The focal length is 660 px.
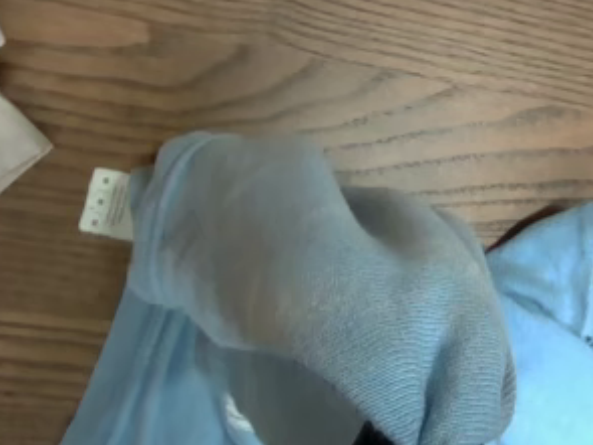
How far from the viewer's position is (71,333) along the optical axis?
0.28 metres

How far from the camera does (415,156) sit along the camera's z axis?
28.9 centimetres

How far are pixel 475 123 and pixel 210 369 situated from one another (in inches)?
6.15

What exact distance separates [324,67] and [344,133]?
3.0 cm

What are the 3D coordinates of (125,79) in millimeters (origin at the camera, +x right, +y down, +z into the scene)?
(-67, -58, 282)

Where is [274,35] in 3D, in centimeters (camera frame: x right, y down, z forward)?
(-0.8, -8.0, 28.4)

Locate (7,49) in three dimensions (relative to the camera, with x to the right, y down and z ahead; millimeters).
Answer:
(-111, -68, 280)

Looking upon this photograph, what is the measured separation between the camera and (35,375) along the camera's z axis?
0.937 feet

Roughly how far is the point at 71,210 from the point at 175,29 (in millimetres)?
85

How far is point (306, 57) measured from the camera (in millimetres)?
285

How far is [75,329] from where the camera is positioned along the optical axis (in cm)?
28.5

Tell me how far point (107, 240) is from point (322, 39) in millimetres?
122

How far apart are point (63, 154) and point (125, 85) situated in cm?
3.7

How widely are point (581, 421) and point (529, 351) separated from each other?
0.130 ft

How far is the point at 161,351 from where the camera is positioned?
27.8cm

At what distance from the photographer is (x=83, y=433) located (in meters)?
0.28

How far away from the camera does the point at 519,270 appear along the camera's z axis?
0.28m

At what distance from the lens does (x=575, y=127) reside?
292 mm
